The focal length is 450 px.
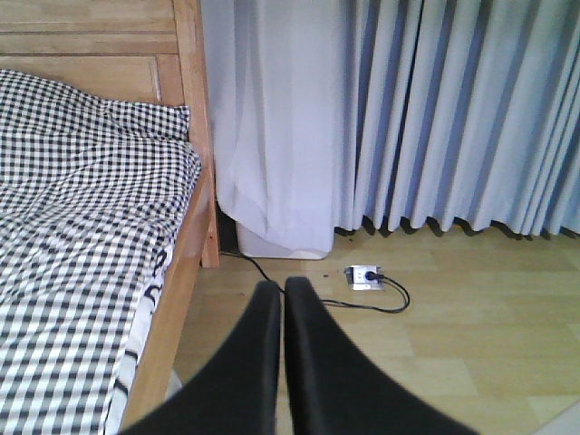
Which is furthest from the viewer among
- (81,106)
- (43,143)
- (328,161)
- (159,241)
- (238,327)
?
(328,161)

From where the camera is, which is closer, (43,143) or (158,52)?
(43,143)

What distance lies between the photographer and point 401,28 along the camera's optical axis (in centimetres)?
143.3

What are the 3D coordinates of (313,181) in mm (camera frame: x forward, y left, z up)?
(1498, -114, 59)

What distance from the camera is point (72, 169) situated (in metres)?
1.10

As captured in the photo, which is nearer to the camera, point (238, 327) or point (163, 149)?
point (238, 327)

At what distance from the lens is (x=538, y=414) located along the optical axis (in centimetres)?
112.9

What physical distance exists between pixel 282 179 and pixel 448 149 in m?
0.64

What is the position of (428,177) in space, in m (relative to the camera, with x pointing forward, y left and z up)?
(1.664, -0.551, 0.083)

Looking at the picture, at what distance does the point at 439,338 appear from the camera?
1.34 m

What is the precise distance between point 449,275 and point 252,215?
72.7cm

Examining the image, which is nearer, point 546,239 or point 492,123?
point 492,123

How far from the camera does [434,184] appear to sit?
1.70m

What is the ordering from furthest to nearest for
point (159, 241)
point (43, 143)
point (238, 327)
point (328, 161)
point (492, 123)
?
point (492, 123)
point (328, 161)
point (43, 143)
point (159, 241)
point (238, 327)

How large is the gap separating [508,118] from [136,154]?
123.1cm

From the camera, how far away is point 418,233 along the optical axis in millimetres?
1814

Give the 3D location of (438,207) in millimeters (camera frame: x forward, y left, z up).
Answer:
(1768, -624, -30)

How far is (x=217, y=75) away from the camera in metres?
1.39

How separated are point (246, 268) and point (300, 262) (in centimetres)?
20.1

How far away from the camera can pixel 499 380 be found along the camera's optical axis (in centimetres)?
121.9

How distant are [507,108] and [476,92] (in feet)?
0.45

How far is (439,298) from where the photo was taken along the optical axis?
1488mm

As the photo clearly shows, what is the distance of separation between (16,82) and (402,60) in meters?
1.12
